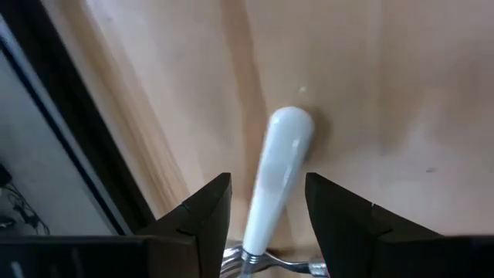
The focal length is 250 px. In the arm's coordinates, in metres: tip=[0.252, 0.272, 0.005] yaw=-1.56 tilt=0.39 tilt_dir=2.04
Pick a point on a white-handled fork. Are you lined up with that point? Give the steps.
White-handled fork: at (279, 174)
Spot straight below the gripper: (272, 182)
Gap right in the picture ≈ 0.002 m
Gap up in the picture ≈ 0.005 m
Picture right, in the arm's axes = (cos(yaw), sin(yaw)) = (cos(-1.56), sin(-1.56)) = (0.011, -1.000)
Picture up, in the arm's axes = (-sin(yaw), cos(yaw)) = (1.000, 0.011)
Move = gap right × picture right + gap up × picture up = 0.002 × (0.011, -1.000) + 0.005 × (1.000, 0.011) = (0.005, -0.002) m
Goal = tip + move = (0.252, 0.272) + (0.005, -0.002) = (0.257, 0.270) m
Distance to move = √(0.005² + (-0.002)²) = 0.005 m
Lined up (within 0.02 m)? 0.005 < 0.02, so yes
